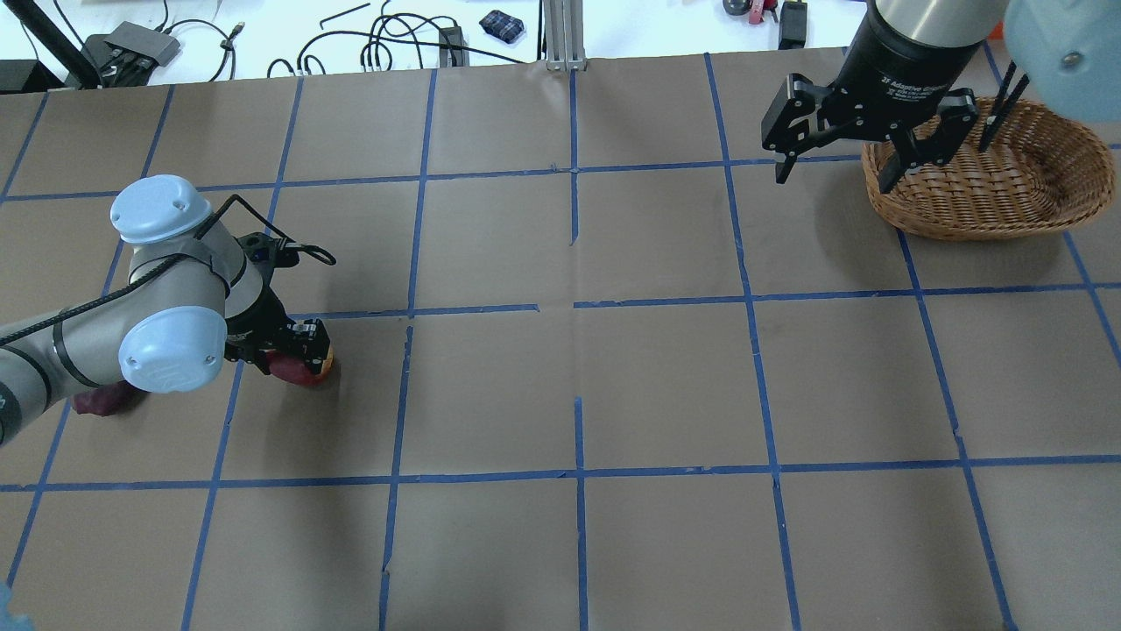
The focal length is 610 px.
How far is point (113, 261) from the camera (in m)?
0.962
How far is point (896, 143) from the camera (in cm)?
48.1
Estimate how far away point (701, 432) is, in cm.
79.8
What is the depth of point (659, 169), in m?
0.978
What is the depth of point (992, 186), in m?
0.905
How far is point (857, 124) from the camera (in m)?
0.466
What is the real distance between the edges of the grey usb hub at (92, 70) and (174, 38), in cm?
16.2
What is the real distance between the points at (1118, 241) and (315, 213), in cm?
120.0
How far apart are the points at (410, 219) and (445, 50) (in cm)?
41.2
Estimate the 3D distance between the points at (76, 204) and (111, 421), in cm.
40.6
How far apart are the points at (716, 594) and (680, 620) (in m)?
0.052
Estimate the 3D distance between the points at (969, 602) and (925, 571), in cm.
5.3
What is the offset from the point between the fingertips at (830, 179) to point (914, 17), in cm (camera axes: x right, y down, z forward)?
-2.7, -5.9, -18.0
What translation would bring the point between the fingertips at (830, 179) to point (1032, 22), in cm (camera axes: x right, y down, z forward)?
-4.0, -0.3, -29.1
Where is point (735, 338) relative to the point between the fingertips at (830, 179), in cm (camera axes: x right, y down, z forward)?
-0.4, 15.6, 29.5
